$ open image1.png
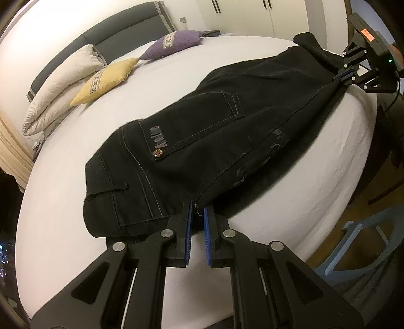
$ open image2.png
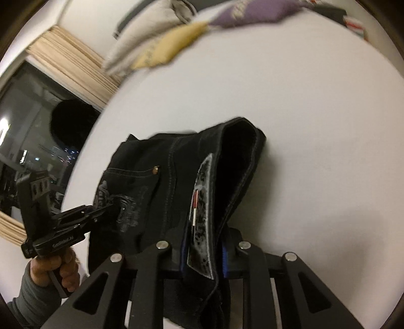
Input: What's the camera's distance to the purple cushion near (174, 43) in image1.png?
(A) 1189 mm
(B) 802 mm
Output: (B)
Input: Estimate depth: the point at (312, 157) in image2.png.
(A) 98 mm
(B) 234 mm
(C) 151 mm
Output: (C)
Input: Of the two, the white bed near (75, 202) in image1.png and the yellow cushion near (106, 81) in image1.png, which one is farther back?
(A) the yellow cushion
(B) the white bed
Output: (A)
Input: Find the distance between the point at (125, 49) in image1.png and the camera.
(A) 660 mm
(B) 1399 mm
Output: (B)
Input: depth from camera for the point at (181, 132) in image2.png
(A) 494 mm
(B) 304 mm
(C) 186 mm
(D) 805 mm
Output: (B)
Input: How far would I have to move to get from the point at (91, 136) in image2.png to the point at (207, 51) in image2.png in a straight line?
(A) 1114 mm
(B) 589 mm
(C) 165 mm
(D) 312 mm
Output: (A)
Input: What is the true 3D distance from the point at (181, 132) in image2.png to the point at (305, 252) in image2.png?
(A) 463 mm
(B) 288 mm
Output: (B)
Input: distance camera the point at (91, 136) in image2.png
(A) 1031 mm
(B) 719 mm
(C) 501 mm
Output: (A)
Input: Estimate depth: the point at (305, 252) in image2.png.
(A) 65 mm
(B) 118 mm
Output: (B)
